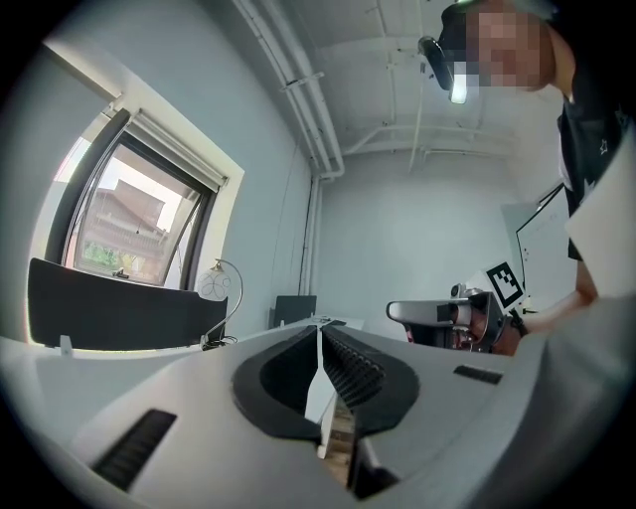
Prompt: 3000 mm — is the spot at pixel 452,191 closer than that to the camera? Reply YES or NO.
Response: YES

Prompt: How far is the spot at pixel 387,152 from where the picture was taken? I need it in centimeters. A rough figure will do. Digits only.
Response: 215

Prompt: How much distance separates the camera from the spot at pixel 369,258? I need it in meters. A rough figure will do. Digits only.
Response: 1.83

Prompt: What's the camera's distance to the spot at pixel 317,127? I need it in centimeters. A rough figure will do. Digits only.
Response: 141

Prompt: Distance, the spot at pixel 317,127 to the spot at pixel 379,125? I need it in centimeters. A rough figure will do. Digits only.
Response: 119

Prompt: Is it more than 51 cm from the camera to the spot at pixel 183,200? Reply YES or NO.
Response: YES

